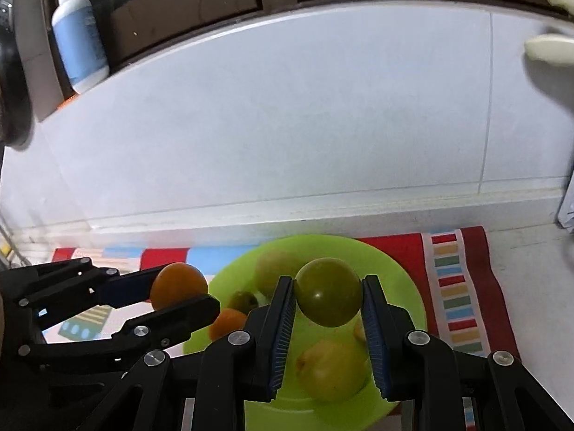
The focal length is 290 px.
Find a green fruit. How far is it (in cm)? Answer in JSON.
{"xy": [328, 291], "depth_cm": 10.6}
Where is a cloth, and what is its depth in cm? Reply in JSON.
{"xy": [456, 286], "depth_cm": 25.2}
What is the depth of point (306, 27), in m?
0.206
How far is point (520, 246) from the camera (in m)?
0.278
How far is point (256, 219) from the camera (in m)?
0.320
